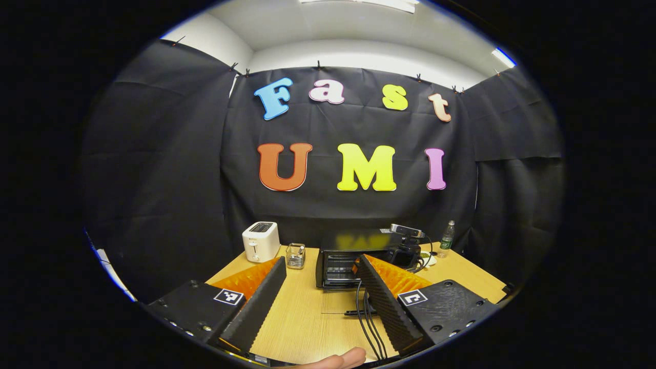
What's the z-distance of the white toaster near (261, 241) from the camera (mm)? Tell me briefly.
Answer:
The camera is 563 mm from the white toaster near (261, 241).
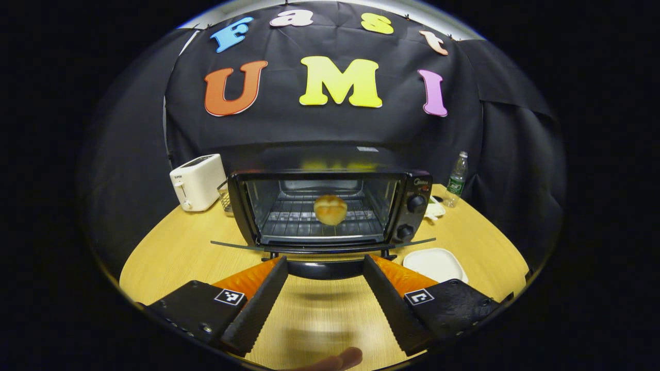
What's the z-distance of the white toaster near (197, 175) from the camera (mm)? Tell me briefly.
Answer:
The camera is 355 mm from the white toaster near (197, 175).
